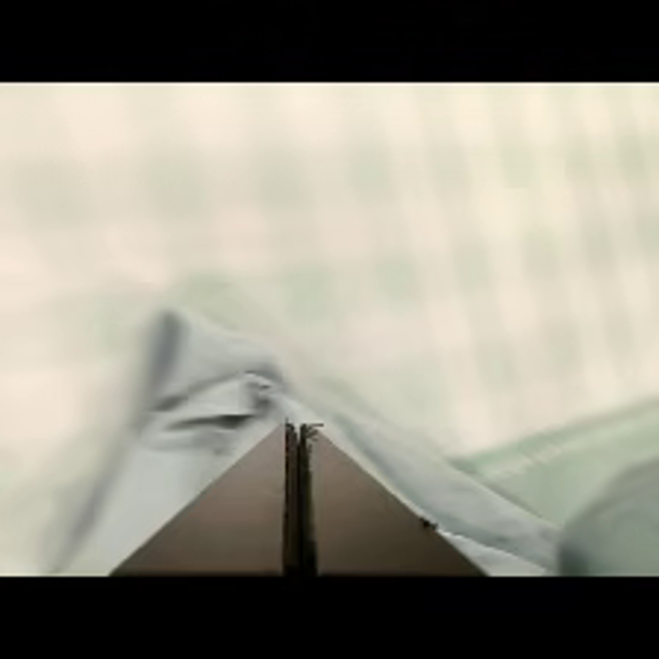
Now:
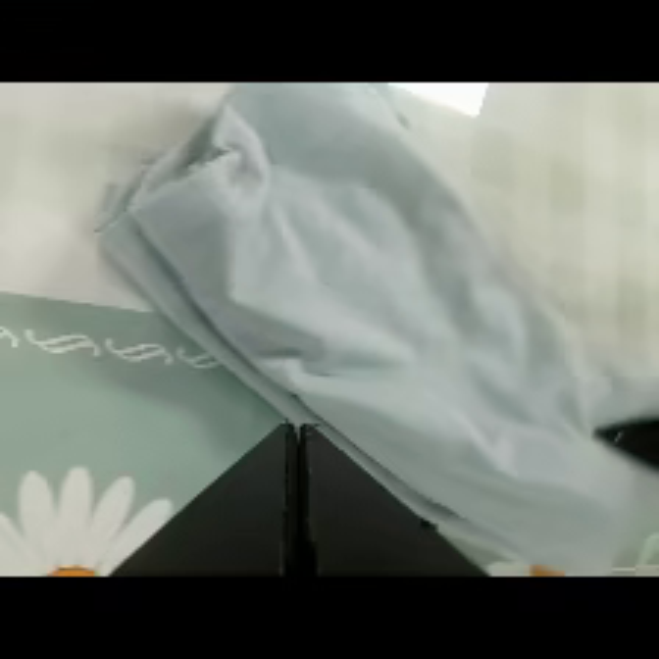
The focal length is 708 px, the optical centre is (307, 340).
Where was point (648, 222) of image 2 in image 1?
[498, 274]
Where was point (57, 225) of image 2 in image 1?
out of view
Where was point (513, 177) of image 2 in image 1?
[338, 303]
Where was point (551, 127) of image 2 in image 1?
[371, 232]
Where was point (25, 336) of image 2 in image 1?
out of view
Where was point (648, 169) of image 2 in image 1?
[489, 220]
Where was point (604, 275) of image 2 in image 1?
[457, 350]
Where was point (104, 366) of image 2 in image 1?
out of view
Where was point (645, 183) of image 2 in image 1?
[488, 237]
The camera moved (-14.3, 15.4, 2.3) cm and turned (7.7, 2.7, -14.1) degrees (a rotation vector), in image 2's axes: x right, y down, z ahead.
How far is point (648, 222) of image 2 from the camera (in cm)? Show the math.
In image 1: (498, 274)
Lens distortion: small
With the camera's turn undone = (498, 274) rotated by (-7.7, -2.7, 14.1) degrees = (462, 413)
Disparity in y = 413 - 222 = 191 px
Pixels from centre = 413 - 340 = 73 px
Depth = (focal length * move down - pixels from centre * move ahead) / disparity = (708 * 15.4 - 73 * 2.3) / 191 = (10903.2 - 167.9) / 191 = 10735.3 / 191 = 56.2 cm
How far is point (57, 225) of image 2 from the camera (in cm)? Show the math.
In image 1: out of view, so can't triangulate
Depth by eye ~ 31.0 cm
